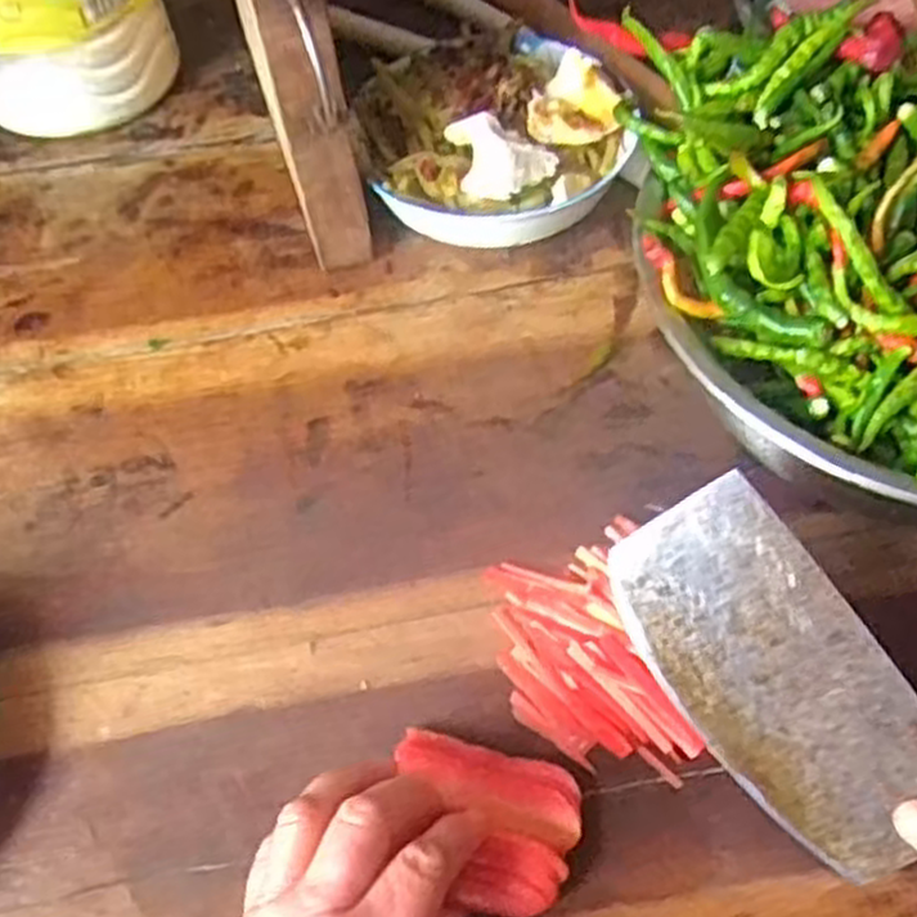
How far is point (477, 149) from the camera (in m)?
0.559
